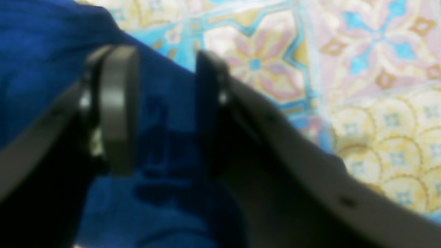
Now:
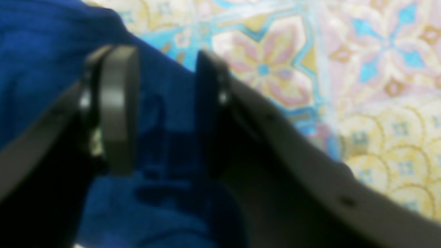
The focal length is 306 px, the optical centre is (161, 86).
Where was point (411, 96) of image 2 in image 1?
[402, 87]
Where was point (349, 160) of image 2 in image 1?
[341, 152]
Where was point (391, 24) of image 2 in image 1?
[382, 17]
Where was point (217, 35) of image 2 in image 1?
[209, 31]
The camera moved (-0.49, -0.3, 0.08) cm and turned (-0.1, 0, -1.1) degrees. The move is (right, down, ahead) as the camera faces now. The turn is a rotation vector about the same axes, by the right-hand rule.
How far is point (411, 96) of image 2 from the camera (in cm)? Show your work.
Same point in image 1: (402, 87)
Lens distortion: small
With the camera's turn undone = (402, 87) rotated by (0.1, 0, 1.1) degrees = (402, 91)
Shift in x = 402 - 411 = -9 px, too small to triangulate
Depth by eye ~ 22.0 cm
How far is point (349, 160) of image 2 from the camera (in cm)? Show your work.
Same point in image 1: (341, 152)
Lens distortion: small
With the camera's turn undone = (341, 152) rotated by (0.1, 0, 1.1) degrees = (340, 155)
Shift in x = 340 - 349 = -9 px, too small to triangulate
Depth by eye ~ 22.3 cm
